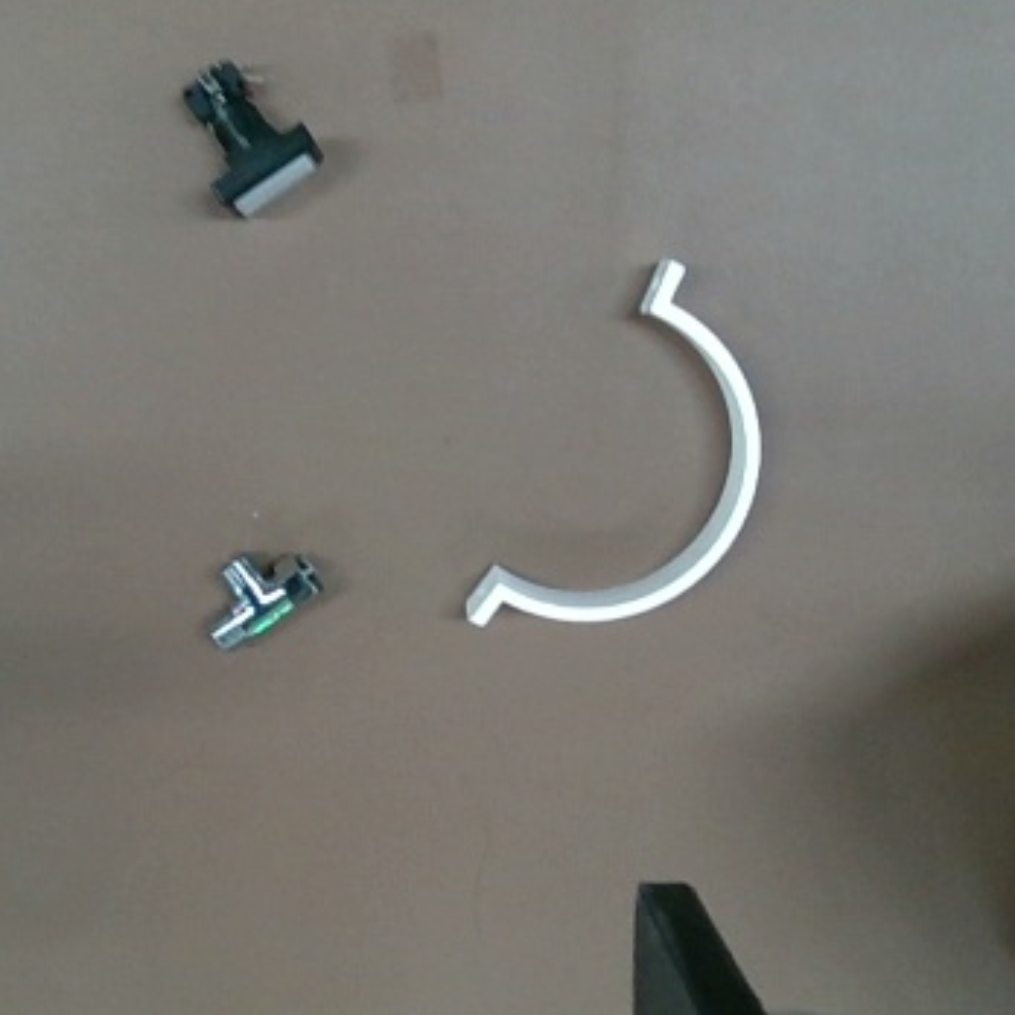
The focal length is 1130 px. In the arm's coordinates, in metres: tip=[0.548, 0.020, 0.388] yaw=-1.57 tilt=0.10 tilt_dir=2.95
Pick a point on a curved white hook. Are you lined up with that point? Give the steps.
Curved white hook: pixel (503, 590)
Where the gripper would land: (374, 461)
Gap right in the image ≈ 0.062 m
Gap up in the image ≈ -0.061 m
Image right, in the arm's axes = (cos(yaw), sin(yaw)) = (cos(-1.57), sin(-1.57)) = (0.001, -1.000)
Image up, in the arm's axes = (-sin(yaw), cos(yaw)) = (1.000, 0.001)
Move = gap right × image right + gap up × image up = 0.062 × (0.001, -1.000) + (-0.061) × (1.000, 0.001) = (-0.061, -0.062) m
New position = tip + move = (0.548, 0.020) + (-0.061, -0.062) = (0.487, -0.042) m
Distance to move = √((-0.061)² + (-0.062)²) = 0.087 m
Lined up (within 0.02 m)? 0.087 ≥ 0.02, so no
